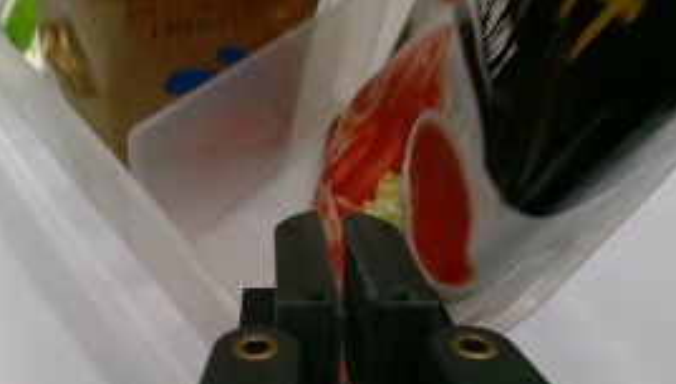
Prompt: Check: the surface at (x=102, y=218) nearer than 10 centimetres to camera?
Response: nope

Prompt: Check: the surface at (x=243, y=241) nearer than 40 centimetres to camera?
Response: yep

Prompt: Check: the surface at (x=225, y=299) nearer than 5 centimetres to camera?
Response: nope

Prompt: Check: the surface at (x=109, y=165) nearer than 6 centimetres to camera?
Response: nope

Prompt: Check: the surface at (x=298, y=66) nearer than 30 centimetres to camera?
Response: yep

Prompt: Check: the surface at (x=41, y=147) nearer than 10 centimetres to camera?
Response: nope

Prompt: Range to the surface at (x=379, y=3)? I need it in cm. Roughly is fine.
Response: 21 centimetres

